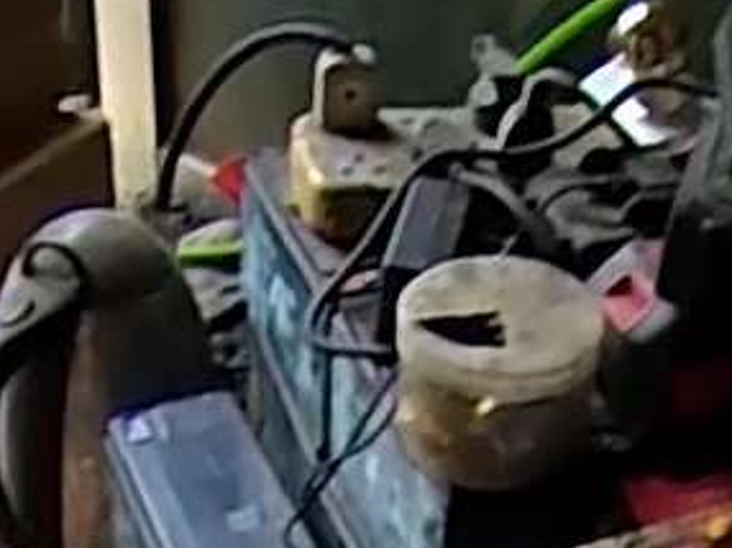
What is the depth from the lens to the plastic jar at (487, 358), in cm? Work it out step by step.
Edge pixels: (500, 254), (500, 491)
True size across the view ≈ 10.1 cm
Size in the image = 491 − 254 = 237 px
Focal length ≈ 1620 px
Depth = focal length × true size / size in the image = 1620 × 10.1 / 237 = 69.0 cm
